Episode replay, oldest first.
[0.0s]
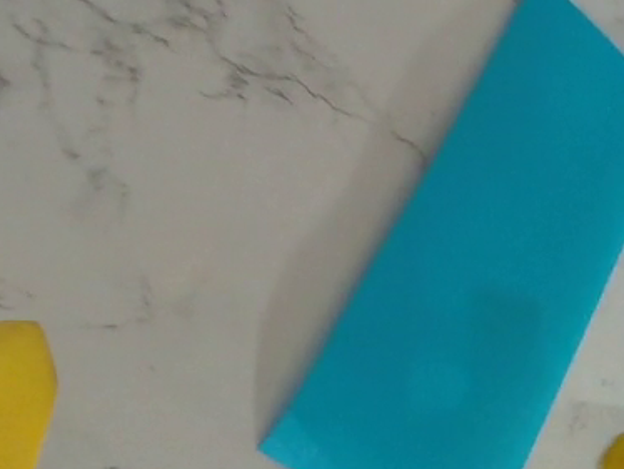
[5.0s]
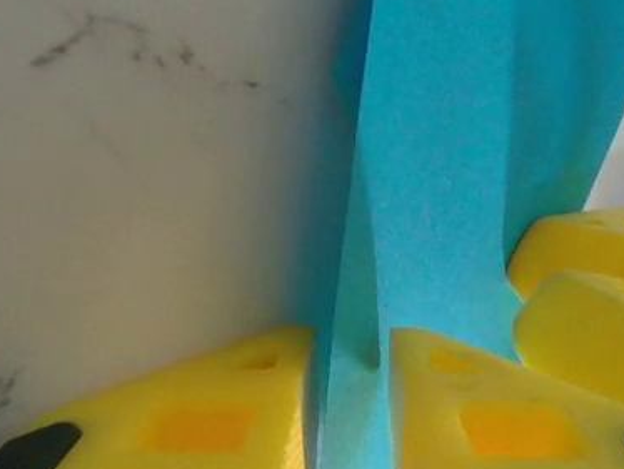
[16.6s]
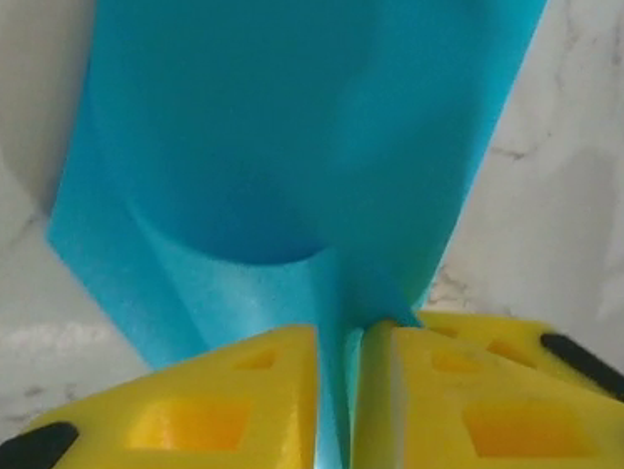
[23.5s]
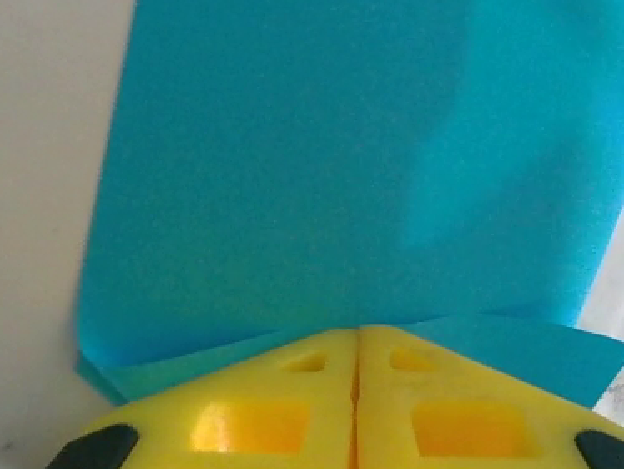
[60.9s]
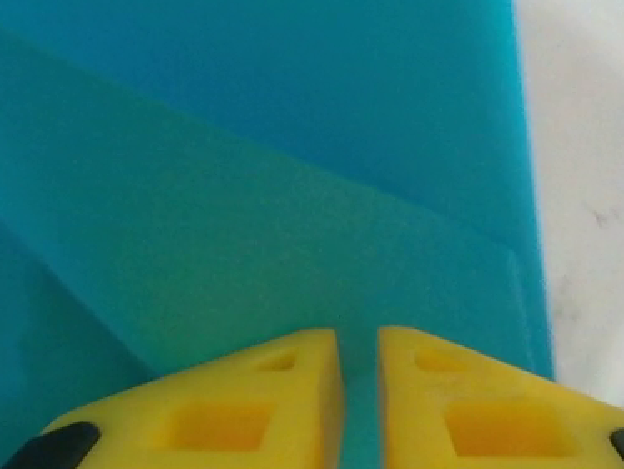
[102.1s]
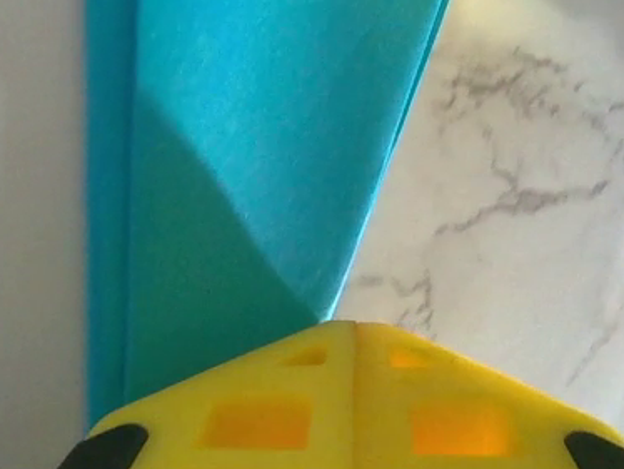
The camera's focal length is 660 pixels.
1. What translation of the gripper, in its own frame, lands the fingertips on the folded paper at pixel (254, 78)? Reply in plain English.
Go 13mm left, 41mm up and 7mm forward.
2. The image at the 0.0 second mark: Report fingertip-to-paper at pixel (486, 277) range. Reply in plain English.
I estimate 148mm.
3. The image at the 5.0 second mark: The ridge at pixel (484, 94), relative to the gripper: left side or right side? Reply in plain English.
Right, as far as I can tell.
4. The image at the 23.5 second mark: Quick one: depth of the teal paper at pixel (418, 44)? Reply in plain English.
Approximately 79mm.
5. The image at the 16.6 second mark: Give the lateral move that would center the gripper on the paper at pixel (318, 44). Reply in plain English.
7mm left, roughly.
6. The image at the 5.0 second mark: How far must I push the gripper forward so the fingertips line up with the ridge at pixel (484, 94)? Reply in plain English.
Looks like 28mm.
